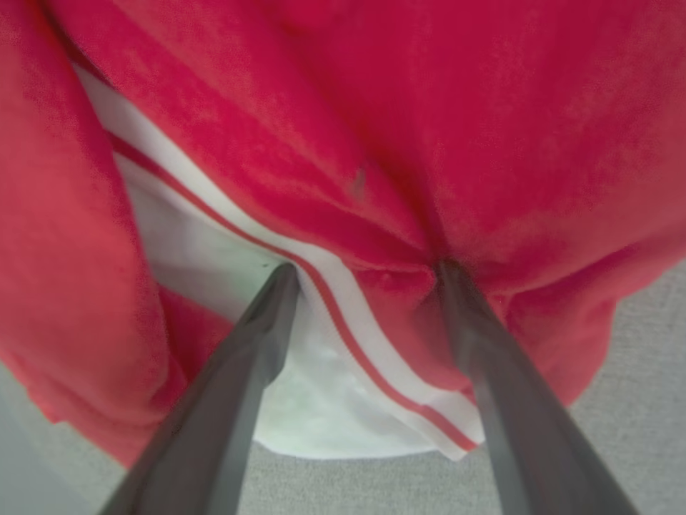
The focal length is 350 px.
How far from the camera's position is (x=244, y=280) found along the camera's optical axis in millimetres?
110

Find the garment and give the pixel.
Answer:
(537,129)

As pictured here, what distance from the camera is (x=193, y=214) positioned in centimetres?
10.4

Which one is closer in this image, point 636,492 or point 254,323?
point 254,323

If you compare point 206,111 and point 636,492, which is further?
point 636,492

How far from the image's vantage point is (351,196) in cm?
8.7

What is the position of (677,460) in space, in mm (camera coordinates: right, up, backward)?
(117, -72, -106)

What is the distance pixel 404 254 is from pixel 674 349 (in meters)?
0.085

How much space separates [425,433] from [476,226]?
0.070m

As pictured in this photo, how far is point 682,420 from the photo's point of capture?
99 millimetres

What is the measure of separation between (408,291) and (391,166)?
34mm

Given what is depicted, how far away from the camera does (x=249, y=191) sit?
9.2 cm

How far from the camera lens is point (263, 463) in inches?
5.87

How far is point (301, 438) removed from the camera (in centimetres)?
12.4

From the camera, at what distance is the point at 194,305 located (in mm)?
115

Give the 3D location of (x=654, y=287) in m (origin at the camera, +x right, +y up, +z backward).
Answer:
(0.084, -0.008, -0.084)

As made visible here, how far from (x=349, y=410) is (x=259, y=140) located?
0.287ft

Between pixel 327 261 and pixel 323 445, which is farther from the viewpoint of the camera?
pixel 323 445
